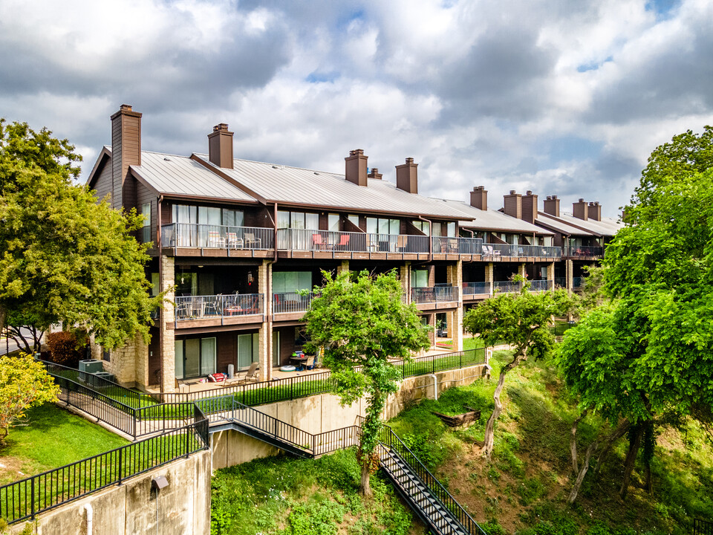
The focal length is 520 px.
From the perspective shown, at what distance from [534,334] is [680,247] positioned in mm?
6969

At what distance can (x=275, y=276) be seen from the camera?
2664 cm

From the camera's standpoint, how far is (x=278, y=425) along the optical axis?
65.8 feet

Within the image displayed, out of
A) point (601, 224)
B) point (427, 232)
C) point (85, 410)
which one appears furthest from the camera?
point (601, 224)

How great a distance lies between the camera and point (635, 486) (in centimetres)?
2411

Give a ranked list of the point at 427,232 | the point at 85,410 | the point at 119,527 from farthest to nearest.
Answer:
the point at 427,232
the point at 85,410
the point at 119,527

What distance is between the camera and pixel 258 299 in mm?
23453

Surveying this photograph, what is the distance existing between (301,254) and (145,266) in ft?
22.8

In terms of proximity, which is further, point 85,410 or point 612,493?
point 612,493

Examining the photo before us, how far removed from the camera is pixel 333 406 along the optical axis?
72.2 feet

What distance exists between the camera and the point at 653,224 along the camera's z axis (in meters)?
20.4

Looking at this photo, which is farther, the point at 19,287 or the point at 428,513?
the point at 428,513

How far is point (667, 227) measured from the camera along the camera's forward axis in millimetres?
19609

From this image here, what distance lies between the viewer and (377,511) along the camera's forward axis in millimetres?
18875

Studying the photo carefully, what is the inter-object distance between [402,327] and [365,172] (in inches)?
758

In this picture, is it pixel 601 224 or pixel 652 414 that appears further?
pixel 601 224

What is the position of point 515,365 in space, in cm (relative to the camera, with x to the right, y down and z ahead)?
(747, 460, 2427)

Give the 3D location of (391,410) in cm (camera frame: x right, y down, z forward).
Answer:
(161, 668, 2408)

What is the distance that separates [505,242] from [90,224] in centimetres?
3267

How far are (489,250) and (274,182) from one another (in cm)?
1750

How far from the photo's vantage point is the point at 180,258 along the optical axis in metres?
22.7

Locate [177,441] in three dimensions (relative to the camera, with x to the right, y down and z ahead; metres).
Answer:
(-5.26, 5.11, 15.12)

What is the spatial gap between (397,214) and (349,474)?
15326 millimetres
